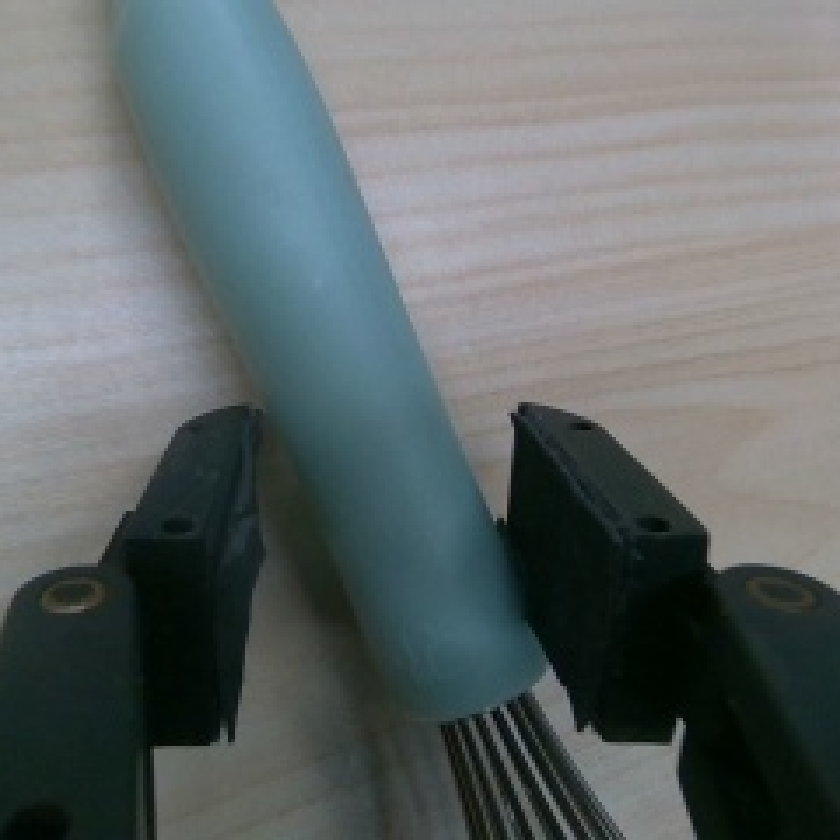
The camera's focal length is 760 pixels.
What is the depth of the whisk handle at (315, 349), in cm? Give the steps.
Physical size ≈ 1.9 cm
Edge pixels: (253, 376), (405, 311)
Size in pixels = √((405 − 253)² + (376 − 311)²) = 165 px
Distance = focal length × physical size ÷ size in pixels = 760 × 1.9 ÷ 165 = 8.8 cm
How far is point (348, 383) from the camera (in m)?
0.085
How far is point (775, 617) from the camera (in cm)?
6.4
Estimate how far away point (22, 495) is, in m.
0.107
